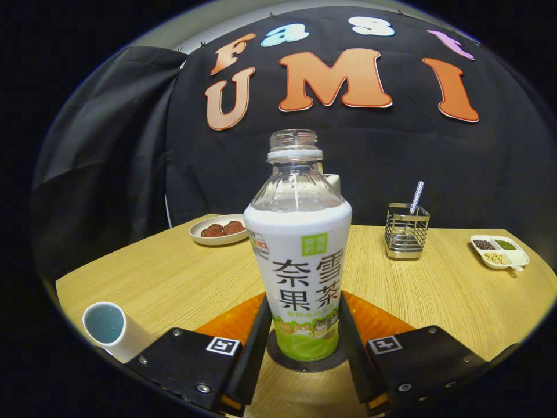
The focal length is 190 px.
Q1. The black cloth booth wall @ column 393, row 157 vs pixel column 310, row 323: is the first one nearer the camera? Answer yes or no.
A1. No

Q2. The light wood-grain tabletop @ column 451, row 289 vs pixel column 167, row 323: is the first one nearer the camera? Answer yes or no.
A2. Yes

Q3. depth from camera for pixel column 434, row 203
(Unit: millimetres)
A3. The camera is 382 millimetres from pixel column 434, row 203.

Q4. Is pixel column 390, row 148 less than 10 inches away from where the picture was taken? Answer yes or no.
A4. No

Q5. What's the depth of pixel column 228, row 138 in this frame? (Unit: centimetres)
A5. The depth is 67.2 centimetres.

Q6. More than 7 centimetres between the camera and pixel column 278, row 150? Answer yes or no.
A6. Yes

